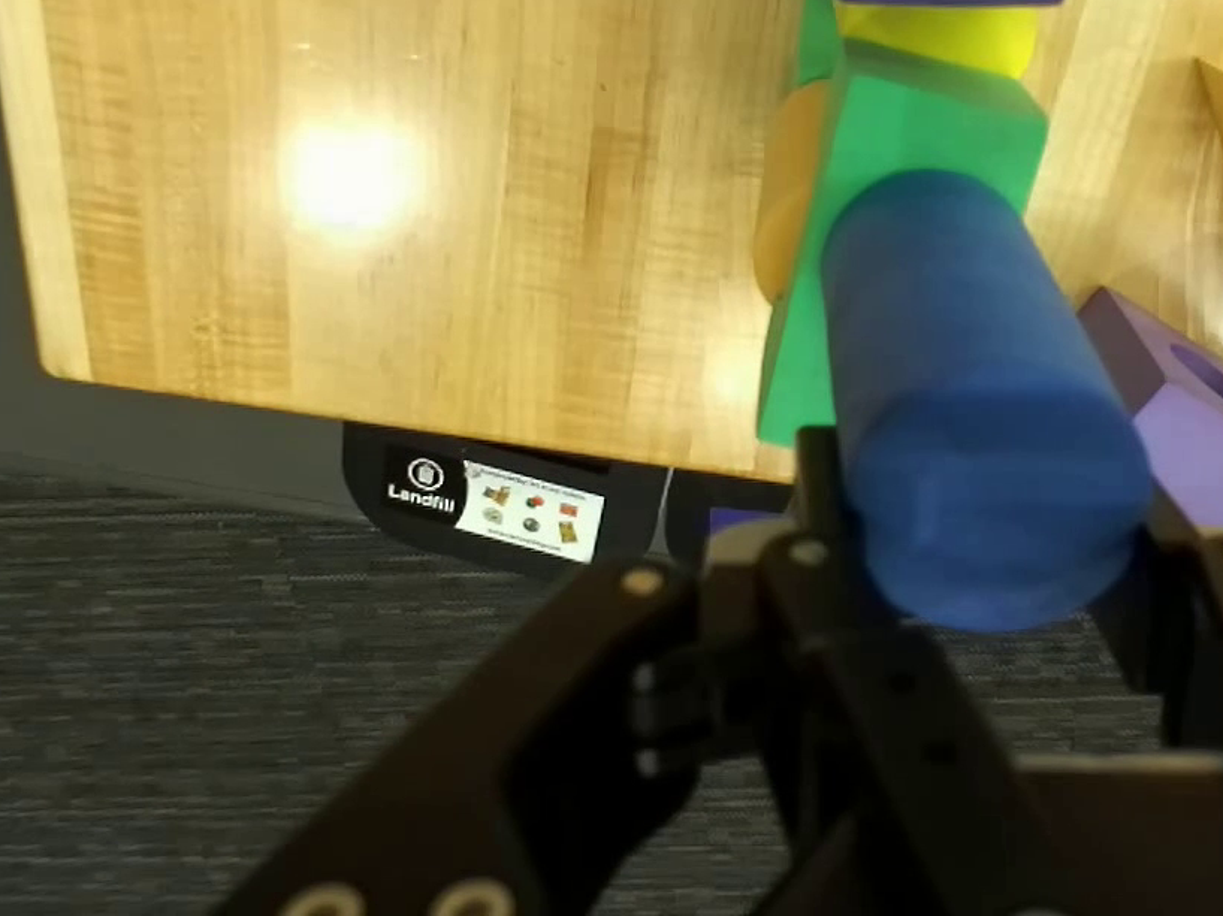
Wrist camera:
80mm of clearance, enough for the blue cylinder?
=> Yes.
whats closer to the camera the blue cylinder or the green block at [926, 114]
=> The blue cylinder.
